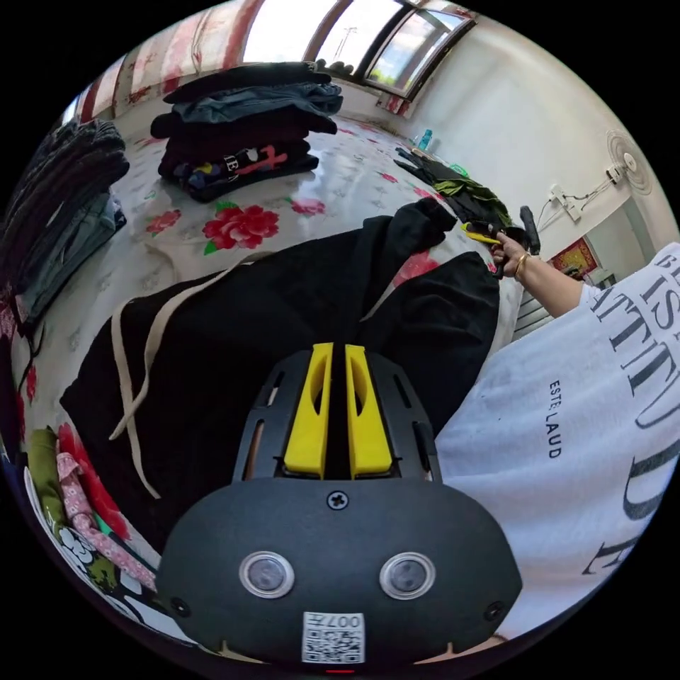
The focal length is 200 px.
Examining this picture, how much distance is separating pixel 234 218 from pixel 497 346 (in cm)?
73.2

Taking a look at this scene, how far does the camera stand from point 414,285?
39.0cm

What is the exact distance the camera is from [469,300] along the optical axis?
0.453 metres

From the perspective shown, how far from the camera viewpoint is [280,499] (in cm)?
4.6

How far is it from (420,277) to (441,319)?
107 millimetres

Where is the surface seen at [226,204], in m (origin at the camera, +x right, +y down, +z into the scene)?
(-0.260, -0.319, 0.340)

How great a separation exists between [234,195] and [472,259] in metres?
0.734

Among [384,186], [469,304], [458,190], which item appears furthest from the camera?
[458,190]

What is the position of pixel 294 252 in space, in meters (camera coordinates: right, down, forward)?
(-0.081, -0.160, 0.319)

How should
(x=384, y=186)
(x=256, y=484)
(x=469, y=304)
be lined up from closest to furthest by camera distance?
(x=256, y=484) < (x=469, y=304) < (x=384, y=186)

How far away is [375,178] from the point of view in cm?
59.4

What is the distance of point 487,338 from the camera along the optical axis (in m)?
0.432

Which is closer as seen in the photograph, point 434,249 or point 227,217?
point 227,217

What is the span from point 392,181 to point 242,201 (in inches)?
23.94

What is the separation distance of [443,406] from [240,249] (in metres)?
0.469

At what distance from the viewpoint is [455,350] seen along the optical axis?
0.381 m

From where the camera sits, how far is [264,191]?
0.388 meters

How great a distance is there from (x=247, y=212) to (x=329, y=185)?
278mm

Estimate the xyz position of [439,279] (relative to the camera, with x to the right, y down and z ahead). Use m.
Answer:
(0.241, -0.160, 0.438)

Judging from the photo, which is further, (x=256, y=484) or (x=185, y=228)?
(x=185, y=228)

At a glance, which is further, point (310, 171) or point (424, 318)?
point (310, 171)

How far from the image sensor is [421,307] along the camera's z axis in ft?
1.232

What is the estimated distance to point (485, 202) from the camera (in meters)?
0.725
